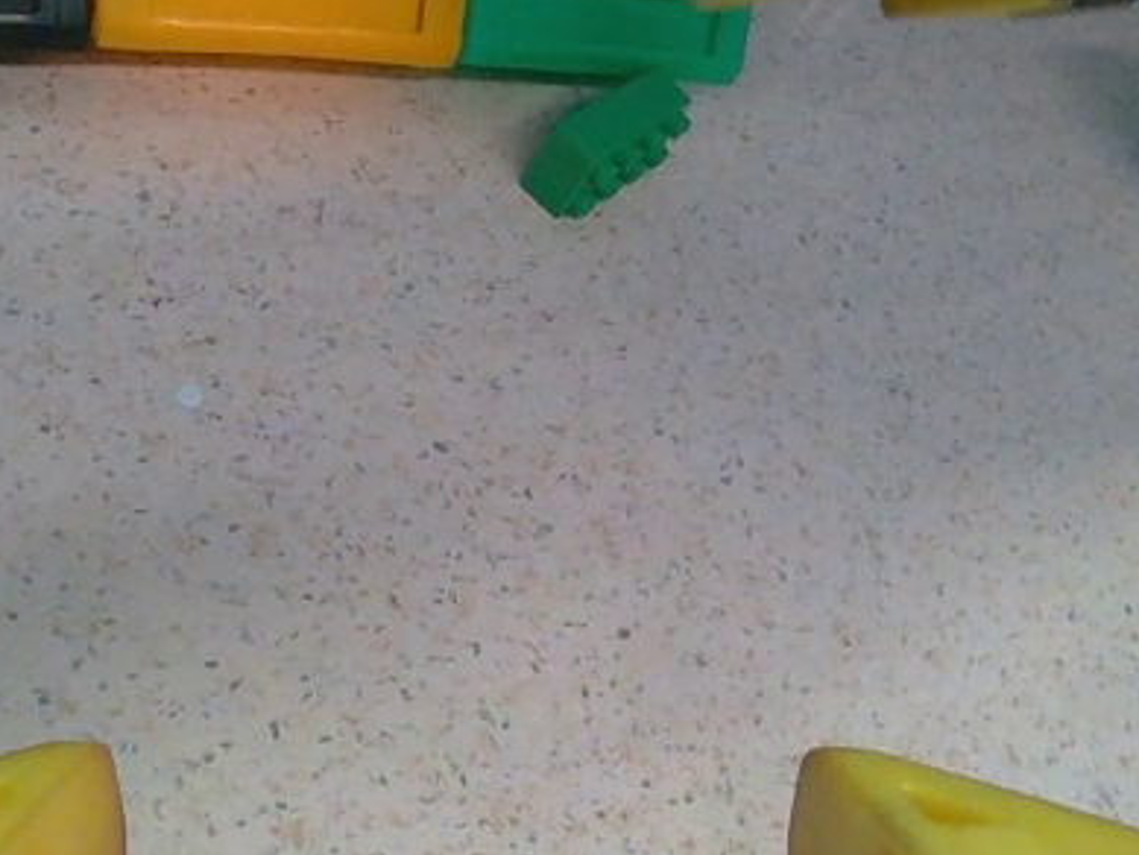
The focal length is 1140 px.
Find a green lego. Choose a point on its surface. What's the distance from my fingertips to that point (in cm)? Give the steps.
Where the fingertips would meet: pixel (454, 809), depth: about 9.3 cm
Green lego: pixel (610, 142), depth: about 38.6 cm
Ahead = object depth - fingertip depth = 38.6 - 9.3 = 29.3 cm
Right of the fingertips: about 5.7 cm
Down from the fingertips: about -11.8 cm
Distance = sqrt(ahead^2 + right^2 + down^2) = sqrt(29.3^2 + 5.7^2 + (-11.8)^2) = 32.1 cm
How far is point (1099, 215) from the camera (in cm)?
53.2
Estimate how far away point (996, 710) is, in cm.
35.2
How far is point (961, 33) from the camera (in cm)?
58.1
